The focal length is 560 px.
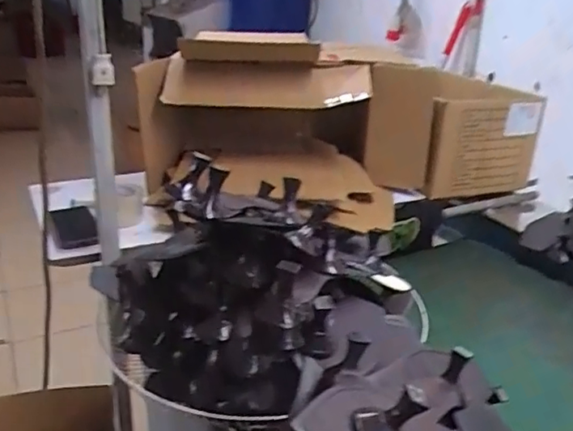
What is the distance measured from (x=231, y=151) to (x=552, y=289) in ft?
2.526

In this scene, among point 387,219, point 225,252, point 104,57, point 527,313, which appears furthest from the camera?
point 387,219

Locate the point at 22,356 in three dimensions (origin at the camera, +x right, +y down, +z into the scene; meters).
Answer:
(-0.951, 0.505, 2.003)

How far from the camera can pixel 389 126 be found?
1.194 m

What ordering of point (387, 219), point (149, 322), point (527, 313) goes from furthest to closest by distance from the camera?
point (387, 219)
point (527, 313)
point (149, 322)

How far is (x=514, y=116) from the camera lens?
1245mm

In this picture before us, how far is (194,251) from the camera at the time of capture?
0.671m

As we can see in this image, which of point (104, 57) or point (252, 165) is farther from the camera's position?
point (252, 165)

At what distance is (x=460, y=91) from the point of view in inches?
47.38

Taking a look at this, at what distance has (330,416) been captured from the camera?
1.531ft

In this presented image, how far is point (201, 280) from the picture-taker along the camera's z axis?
2.130 feet

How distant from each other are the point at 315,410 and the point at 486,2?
2219mm

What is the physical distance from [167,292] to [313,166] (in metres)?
0.636

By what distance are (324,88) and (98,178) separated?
464 millimetres

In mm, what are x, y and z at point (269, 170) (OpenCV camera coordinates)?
(-39, -101, 1248)

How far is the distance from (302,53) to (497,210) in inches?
22.25

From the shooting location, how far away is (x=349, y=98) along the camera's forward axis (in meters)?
1.107

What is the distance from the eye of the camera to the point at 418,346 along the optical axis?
24.90 inches

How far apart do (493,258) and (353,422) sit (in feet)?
2.579

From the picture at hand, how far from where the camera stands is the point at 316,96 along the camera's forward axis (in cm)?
107.8

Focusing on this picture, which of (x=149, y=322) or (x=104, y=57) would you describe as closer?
(x=149, y=322)

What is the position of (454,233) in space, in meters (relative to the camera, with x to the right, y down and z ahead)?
(0.377, 0.041, 1.249)

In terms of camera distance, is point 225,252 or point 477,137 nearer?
point 225,252
